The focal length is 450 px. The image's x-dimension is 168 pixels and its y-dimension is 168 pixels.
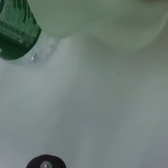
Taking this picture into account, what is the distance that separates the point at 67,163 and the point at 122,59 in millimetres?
95

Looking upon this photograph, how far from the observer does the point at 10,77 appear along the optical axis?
1.388 ft

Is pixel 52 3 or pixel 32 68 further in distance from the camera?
pixel 32 68

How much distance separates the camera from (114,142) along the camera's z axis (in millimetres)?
352

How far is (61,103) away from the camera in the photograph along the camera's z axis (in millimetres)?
387

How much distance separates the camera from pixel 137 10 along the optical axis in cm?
35.8

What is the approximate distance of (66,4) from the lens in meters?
0.36

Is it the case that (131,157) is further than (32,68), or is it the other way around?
(32,68)

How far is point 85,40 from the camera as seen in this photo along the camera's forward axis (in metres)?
0.39

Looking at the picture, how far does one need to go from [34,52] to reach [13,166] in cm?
10.0

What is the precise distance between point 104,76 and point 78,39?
0.04 meters

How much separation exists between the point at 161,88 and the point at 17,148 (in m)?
0.14

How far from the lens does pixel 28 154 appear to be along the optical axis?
0.39 metres

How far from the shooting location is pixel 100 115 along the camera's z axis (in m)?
0.36

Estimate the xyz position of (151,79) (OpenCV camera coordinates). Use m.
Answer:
(0.052, -0.003, 0.348)

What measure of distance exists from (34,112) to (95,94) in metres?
0.06

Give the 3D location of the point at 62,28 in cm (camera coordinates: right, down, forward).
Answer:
(-1.6, -4.2, 34.1)

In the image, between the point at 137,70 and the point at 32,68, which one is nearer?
the point at 137,70

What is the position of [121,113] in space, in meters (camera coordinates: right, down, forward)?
(0.029, 0.023, 0.355)

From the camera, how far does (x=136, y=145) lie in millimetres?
342

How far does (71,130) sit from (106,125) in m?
0.03
